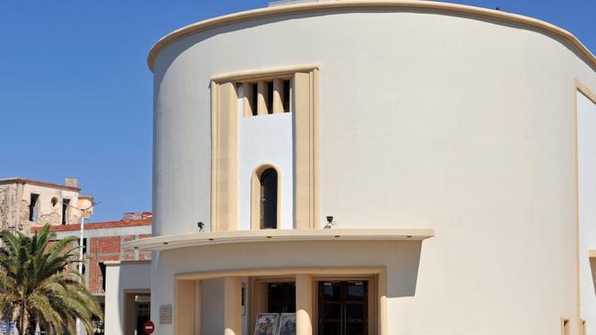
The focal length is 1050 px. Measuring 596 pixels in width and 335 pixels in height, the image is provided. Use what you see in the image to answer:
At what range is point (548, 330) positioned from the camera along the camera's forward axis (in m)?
29.2

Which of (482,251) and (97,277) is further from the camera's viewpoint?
(97,277)

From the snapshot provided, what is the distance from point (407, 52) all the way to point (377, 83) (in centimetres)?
122

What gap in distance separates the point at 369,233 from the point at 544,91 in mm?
7365

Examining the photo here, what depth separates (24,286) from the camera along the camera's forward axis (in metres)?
35.8

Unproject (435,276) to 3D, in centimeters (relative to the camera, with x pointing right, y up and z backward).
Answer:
(368, -292, -2786)

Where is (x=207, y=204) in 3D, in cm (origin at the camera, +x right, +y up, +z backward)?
(-259, -107, -3002)

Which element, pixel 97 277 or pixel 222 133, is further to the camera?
pixel 97 277

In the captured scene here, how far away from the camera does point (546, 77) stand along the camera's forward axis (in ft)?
100

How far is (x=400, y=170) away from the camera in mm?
28125

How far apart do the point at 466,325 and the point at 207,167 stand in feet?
28.0

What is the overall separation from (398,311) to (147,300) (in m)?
17.2

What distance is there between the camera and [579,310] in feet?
102

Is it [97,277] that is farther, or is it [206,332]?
[97,277]

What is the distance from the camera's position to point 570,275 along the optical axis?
101ft

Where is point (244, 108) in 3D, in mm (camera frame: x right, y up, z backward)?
(-1531, 1688, -29828)

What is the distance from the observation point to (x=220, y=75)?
30000 mm

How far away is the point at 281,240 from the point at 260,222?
6.14ft

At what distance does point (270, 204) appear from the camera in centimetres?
2952

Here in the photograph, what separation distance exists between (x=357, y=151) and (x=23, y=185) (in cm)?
4365

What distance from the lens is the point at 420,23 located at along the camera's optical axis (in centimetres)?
2870
